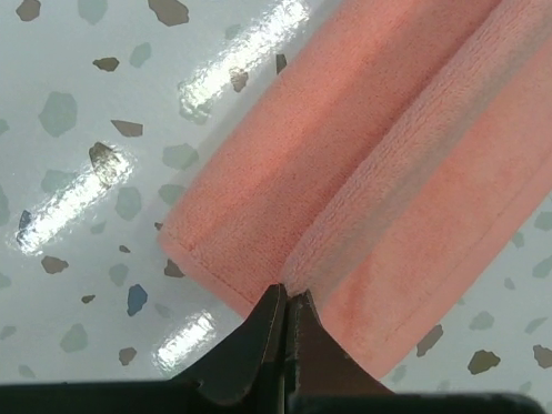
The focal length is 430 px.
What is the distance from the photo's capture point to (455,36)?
0.198m

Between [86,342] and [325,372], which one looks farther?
[86,342]

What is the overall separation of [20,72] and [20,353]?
0.128m

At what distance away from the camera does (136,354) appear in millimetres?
216

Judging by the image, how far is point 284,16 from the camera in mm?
199

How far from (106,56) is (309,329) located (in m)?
0.156

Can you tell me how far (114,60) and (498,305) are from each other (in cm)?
23.1

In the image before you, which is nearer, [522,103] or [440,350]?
[522,103]

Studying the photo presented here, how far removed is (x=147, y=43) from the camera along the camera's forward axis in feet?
0.643

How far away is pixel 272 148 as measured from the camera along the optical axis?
201mm

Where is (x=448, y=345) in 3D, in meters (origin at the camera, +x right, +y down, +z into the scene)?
(0.096, 0.078, 0.232)

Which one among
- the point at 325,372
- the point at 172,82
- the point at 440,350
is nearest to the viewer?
the point at 325,372

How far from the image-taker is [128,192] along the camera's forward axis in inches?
8.06

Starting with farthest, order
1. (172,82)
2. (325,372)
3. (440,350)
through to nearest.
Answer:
(440,350) → (172,82) → (325,372)

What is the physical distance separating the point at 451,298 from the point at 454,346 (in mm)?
39

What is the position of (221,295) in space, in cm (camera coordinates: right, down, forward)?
(-2.5, 4.2, 20.4)

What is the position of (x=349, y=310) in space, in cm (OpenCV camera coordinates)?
(3.6, 5.0, 20.6)

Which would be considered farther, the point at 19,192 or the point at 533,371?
the point at 533,371

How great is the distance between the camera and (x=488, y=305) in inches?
9.07

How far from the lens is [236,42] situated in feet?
0.654

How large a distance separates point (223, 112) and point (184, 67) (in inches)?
1.01

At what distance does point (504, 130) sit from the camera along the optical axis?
205 mm
